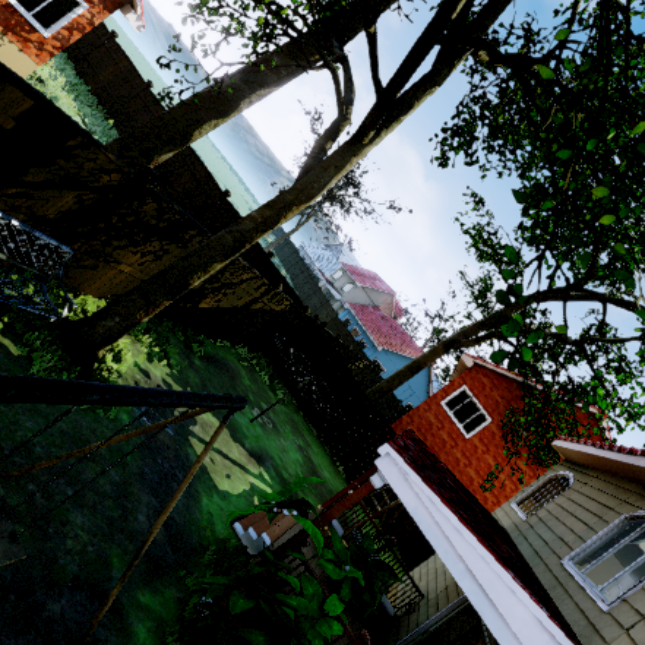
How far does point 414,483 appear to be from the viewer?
5.64 m

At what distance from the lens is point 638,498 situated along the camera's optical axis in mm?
7299

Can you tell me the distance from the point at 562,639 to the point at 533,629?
12.8 inches

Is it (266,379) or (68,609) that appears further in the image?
(266,379)

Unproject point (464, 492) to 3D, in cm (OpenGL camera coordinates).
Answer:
(291, -346, -918)

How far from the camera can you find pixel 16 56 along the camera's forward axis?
13607 millimetres

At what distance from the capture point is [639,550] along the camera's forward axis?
8898 mm

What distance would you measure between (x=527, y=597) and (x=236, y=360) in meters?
10.9

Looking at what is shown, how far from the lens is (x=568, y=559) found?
7082mm

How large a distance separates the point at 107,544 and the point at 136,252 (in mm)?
5160

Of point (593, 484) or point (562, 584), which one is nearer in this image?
point (562, 584)

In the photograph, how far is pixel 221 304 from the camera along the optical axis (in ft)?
41.1

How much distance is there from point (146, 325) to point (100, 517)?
534 cm

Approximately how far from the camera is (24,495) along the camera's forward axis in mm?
5045

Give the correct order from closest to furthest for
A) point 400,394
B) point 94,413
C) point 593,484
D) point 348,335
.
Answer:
point 94,413 → point 593,484 → point 348,335 → point 400,394

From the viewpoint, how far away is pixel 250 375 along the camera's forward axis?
48.9ft

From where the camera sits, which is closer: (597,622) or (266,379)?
(597,622)

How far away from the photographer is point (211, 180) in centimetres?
2006

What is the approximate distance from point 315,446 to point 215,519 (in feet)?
27.5

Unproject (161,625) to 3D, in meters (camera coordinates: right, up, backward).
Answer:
(-1.72, -3.31, -5.24)

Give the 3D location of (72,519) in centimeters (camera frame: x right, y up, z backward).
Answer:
(-266, -214, -533)

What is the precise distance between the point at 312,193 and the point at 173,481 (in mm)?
4905

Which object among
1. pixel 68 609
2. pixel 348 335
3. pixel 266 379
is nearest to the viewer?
pixel 68 609
